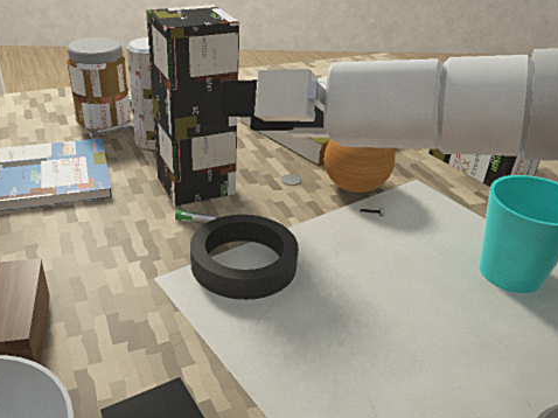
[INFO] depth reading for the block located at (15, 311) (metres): 0.417
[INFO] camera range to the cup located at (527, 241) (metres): 0.503
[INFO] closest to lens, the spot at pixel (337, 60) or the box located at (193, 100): box located at (193, 100)
